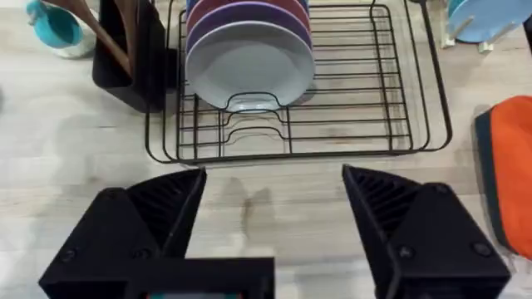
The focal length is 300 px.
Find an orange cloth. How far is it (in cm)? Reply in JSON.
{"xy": [507, 174], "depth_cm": 42.6}
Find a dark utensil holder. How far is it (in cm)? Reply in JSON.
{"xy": [133, 57], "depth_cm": 39.5}
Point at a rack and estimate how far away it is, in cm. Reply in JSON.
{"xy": [349, 124], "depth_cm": 49.2}
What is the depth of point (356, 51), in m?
0.528
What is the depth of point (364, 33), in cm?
53.8
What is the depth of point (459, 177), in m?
0.476
